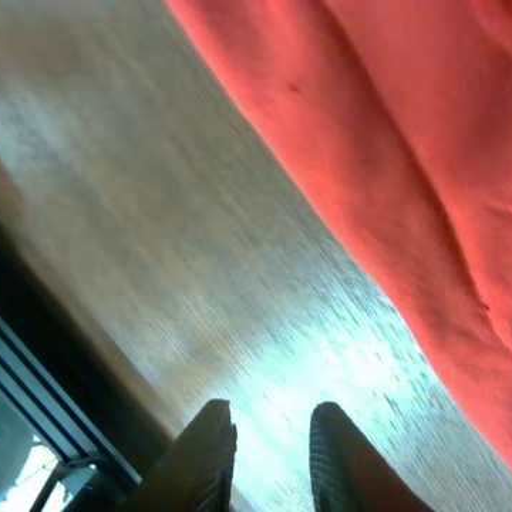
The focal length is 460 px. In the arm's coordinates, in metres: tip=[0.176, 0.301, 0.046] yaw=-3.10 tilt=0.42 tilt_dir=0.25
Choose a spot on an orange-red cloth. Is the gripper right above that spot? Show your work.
Orange-red cloth: at (494, 130)
Going straight down, the gripper lands at: (346, 283)
Offset right in the picture: about 0.030 m
Offset up in the picture: about 0.052 m
Picture right, in the arm's axes = (cos(yaw), sin(yaw)) = (cos(-3.10), sin(-3.10)) = (-0.999, -0.042)
Picture up, in the arm's axes = (-sin(yaw), cos(yaw)) = (0.042, -0.999)
Move = offset right * picture right + offset up * picture up = 0.030 * (-0.999, -0.042) + 0.052 * (0.042, -0.999) = (-0.028, -0.053) m
Goal = tip + move = (0.176, 0.301) + (-0.028, -0.053) = (0.148, 0.248) m
Length of the move = sqrt((-0.028)^2 + (-0.053)^2) = 0.060 m
Lined up (within 0.02 m)? 0.060 >= 0.02, so no
